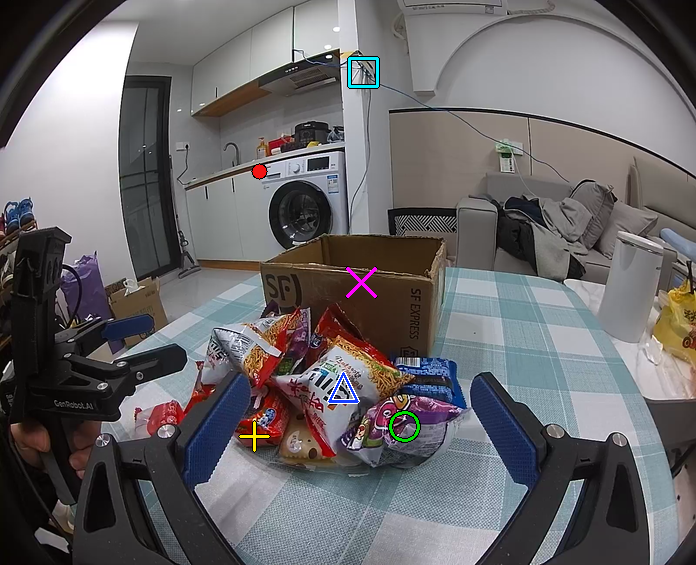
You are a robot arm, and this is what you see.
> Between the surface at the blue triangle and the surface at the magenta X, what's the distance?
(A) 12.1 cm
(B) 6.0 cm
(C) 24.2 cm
A
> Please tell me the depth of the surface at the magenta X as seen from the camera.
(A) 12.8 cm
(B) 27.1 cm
B
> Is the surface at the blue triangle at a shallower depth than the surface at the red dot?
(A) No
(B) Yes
B
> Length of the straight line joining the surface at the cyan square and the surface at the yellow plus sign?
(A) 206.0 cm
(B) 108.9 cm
A
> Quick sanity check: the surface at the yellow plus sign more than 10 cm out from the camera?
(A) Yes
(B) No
A
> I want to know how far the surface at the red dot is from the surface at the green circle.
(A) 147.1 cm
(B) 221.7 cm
B
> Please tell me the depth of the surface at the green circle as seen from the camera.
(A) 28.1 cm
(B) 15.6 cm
B
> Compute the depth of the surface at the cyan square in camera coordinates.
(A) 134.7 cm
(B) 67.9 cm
A
